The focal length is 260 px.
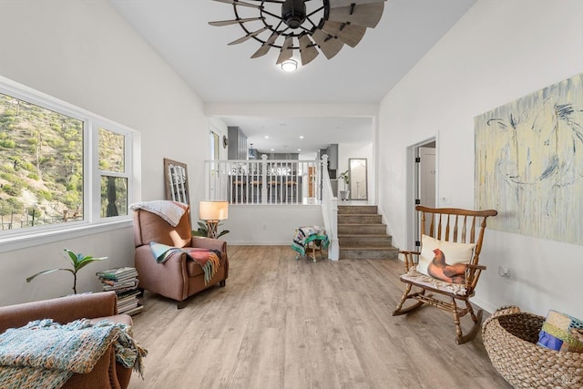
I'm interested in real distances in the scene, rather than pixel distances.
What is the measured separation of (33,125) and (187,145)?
9.06ft

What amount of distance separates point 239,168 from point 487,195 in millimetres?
5211

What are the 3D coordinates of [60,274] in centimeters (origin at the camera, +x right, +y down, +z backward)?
(-196, 68, -223)

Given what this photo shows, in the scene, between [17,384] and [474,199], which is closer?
[17,384]

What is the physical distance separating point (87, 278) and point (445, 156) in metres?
4.15

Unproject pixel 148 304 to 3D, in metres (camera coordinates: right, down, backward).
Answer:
(-1.50, 1.16, -2.76)

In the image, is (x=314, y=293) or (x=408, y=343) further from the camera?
(x=314, y=293)

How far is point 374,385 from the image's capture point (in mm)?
1602

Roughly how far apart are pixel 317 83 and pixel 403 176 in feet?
7.35

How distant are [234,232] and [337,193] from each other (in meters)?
5.38

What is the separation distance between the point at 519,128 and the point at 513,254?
3.57 ft

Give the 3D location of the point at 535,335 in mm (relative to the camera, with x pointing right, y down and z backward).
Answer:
(1649, 955, -1777)

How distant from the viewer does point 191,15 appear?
9.52 feet

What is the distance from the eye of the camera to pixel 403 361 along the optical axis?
1838 millimetres

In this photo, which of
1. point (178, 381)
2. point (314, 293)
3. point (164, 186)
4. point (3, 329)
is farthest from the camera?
point (164, 186)

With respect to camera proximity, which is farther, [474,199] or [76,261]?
[474,199]

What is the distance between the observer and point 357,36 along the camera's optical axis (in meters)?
2.09

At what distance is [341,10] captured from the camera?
70.3 inches

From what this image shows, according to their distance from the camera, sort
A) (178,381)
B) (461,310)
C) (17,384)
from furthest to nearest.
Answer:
(461,310) > (178,381) > (17,384)

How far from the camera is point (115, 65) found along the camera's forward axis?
9.32ft

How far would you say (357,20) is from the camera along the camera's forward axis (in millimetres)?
1873

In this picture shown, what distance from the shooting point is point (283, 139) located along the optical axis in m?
9.55

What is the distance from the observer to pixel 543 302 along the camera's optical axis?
2.04 meters
